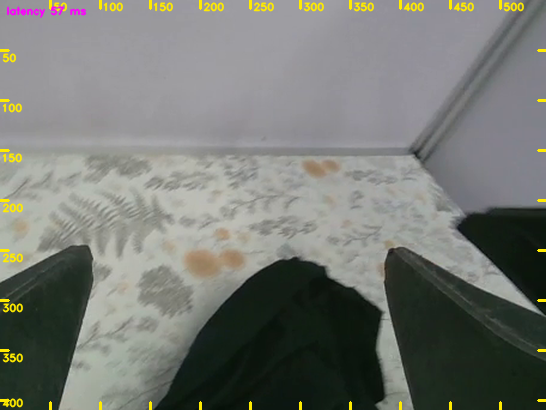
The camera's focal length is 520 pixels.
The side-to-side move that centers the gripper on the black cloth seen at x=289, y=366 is 3.6 cm to the right.
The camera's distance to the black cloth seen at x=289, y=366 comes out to 40.9 cm.
